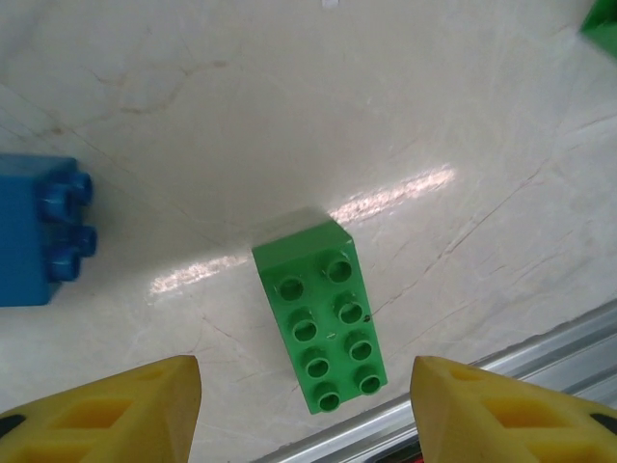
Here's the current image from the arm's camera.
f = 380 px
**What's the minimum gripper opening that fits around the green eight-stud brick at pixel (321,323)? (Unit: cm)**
3.2 cm

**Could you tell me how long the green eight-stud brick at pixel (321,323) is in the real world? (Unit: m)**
0.065 m

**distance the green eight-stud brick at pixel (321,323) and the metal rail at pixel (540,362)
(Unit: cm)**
13.1 cm

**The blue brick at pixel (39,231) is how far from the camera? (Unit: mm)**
86 mm

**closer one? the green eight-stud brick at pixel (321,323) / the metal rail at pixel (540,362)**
the green eight-stud brick

